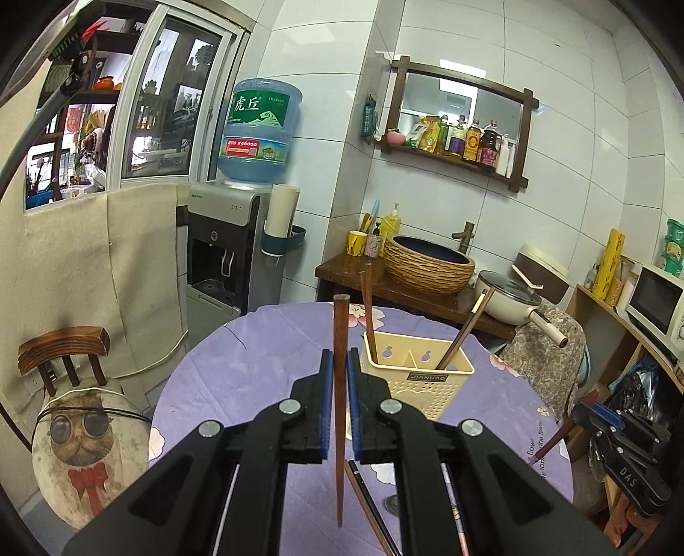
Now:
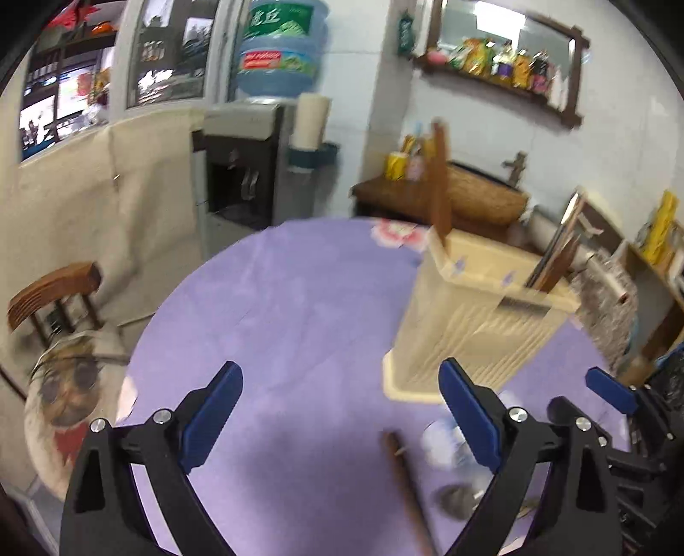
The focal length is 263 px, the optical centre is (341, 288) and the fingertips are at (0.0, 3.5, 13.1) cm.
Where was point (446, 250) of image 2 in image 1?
[375, 342]
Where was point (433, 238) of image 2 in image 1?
[364, 336]
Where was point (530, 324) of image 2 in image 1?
[436, 385]
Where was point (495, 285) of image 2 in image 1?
[414, 363]
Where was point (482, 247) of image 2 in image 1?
[404, 336]
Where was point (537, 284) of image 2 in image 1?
[450, 356]
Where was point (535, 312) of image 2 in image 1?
[437, 378]
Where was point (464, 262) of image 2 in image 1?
[389, 350]
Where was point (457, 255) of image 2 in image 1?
[382, 346]
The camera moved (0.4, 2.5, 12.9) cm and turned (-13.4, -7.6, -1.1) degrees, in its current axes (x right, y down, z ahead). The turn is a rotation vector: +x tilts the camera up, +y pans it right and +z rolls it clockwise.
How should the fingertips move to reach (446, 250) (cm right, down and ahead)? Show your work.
Same point in image 1: (375, 342)
Lens distortion: too large to triangulate
Estimated depth ≈ 20.8 cm
Right of the camera ≈ 8.9 cm
Down from the camera ≈ -3.2 cm
Offset = (right, down, depth) - fingertips = (8.9, -3.2, 20.8) - (0.0, 3.5, 13.1) = (8.9, -6.7, 7.7) cm
Is that point where the fingertips would close? no
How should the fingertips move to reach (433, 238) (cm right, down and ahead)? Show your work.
Same point in image 1: (364, 336)
Lens distortion: too large to triangulate
Estimated depth ≈ 19.2 cm
Right of the camera ≈ 7.2 cm
Down from the camera ≈ -3.9 cm
Offset = (right, down, depth) - fingertips = (7.2, -3.9, 19.2) - (0.0, 3.5, 13.1) = (7.2, -7.4, 6.1) cm
Is that point where the fingertips would close? no
